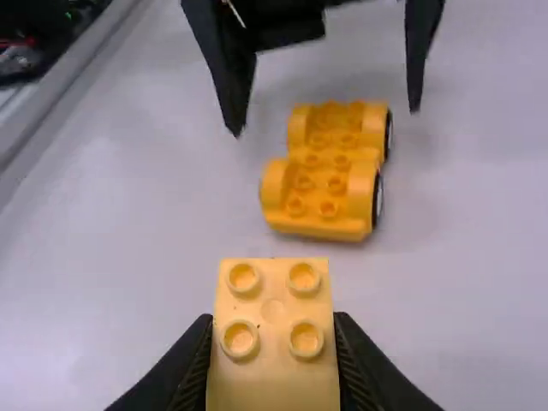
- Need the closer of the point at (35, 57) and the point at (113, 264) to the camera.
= point at (113, 264)
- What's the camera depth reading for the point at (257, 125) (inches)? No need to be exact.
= 10
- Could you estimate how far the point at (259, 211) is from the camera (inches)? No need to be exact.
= 8
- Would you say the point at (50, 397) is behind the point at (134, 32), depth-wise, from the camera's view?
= no
